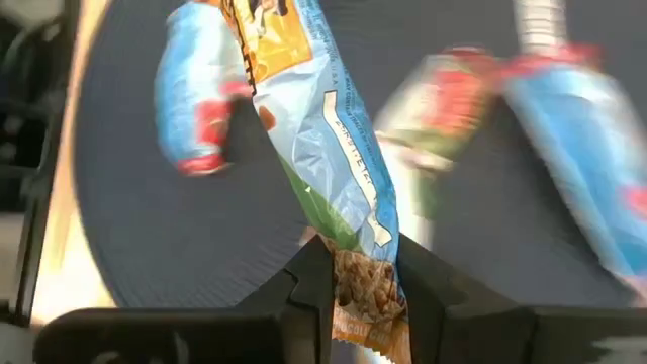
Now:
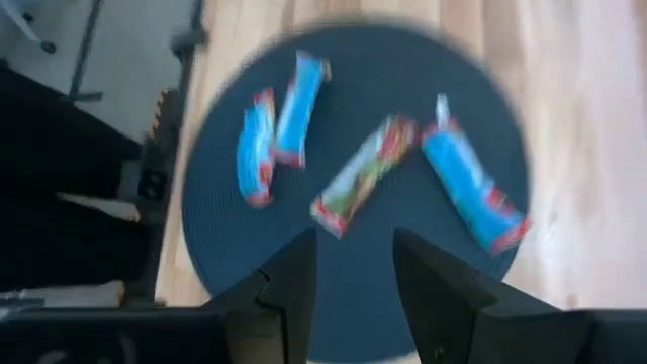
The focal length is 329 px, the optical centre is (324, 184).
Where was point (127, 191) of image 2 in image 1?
out of view
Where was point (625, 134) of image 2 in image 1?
out of view
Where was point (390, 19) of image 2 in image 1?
out of view
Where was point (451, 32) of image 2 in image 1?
out of view
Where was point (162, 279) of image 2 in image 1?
[45, 280]
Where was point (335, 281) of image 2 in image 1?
hidden
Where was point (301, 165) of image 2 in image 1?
hidden
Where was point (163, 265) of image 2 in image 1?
[47, 258]
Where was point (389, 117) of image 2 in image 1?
[450, 40]
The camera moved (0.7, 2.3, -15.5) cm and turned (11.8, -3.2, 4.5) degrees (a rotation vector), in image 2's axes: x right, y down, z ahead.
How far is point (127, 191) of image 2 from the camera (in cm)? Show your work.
Same point in image 1: out of view, so can't triangulate
Estimated depth ≈ 36.0 cm
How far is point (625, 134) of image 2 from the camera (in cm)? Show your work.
Same point in image 1: out of view, so can't triangulate
Estimated depth ≈ 28.8 cm
